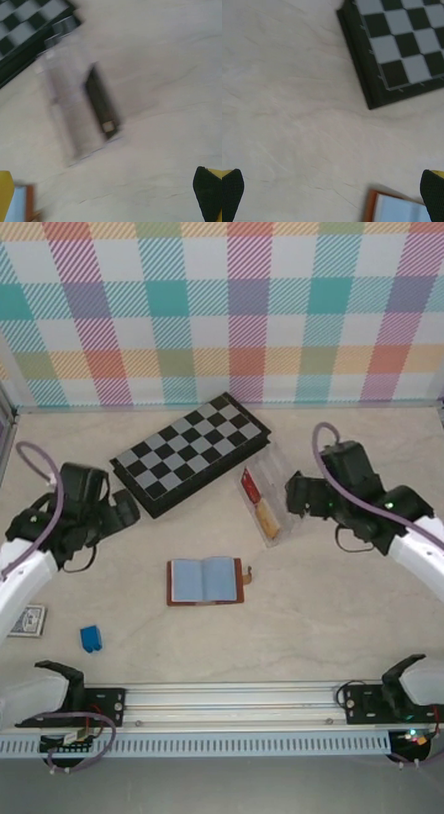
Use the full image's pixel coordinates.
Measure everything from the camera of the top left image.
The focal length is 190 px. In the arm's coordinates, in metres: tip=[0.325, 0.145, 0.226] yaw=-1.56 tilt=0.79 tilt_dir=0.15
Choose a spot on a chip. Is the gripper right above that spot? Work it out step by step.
Chip: pixel (102, 107)
Going straight down, the gripper lands at: (123, 173)
Offset right in the image: about -0.016 m
Offset up in the image: about 0.076 m
Image right, in the arm's axes = (cos(yaw), sin(yaw)) = (cos(-1.56), sin(-1.56)) = (0.011, -1.000)
Image up, in the arm's axes = (-sin(yaw), cos(yaw)) = (1.000, 0.011)
Move = offset right * image right + offset up * image up = -0.016 * (0.011, -1.000) + 0.076 * (1.000, 0.011) = (0.076, 0.017) m
Target = tip + move = (0.325, 0.145) + (0.076, 0.017) = (0.401, 0.162) m
Length of the move = sqrt(0.076^2 + 0.017^2) = 0.078 m
Lined up (within 0.02 m)? 0.078 >= 0.02, so no
